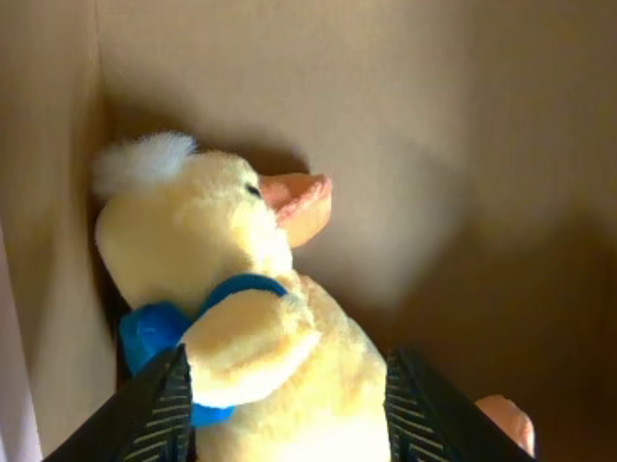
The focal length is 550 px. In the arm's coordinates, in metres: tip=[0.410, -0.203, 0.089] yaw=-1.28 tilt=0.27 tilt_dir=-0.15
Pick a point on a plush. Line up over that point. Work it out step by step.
Plush: pixel (202, 222)
Spot straight below the gripper: (274, 310)
Gap right in the picture: about -0.016 m
Gap up in the picture: about 0.013 m
Picture right, in the arm's axes = (cos(yaw), sin(yaw)) = (cos(-1.28), sin(-1.28)) = (0.287, -0.958)
Picture up, in the arm's axes = (-sin(yaw), cos(yaw)) = (0.958, 0.287)
Move = gap right * picture right + gap up * picture up = -0.016 * (0.287, -0.958) + 0.013 * (0.958, 0.287) = (0.008, 0.019) m
New position = tip + move = (0.410, -0.203) + (0.008, 0.019) = (0.418, -0.184) m
Length of the move = sqrt(0.008^2 + 0.019^2) = 0.021 m
Lined up to begin with (within 0.02 m)? 0.021 >= 0.02, so no
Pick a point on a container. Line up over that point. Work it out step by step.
Container: pixel (524, 46)
Spot straight below the gripper: (274, 310)
Gap right in the picture: about 0.093 m
Gap up in the picture: about 0.059 m
Picture right, in the arm's axes = (cos(yaw), sin(yaw)) = (cos(-1.28), sin(-1.28)) = (0.287, -0.958)
Picture up, in the arm's axes = (-sin(yaw), cos(yaw)) = (0.958, 0.287)
Move = gap right * picture right + gap up * picture up = 0.093 * (0.287, -0.958) + 0.059 * (0.958, 0.287) = (0.083, -0.072) m
New position = tip + move = (0.410, -0.203) + (0.083, -0.072) = (0.493, -0.275) m
Length of the move = sqrt(0.083^2 + (-0.072)^2) = 0.110 m
Lined up to begin with (within 0.02 m)? 0.110 >= 0.02, so no
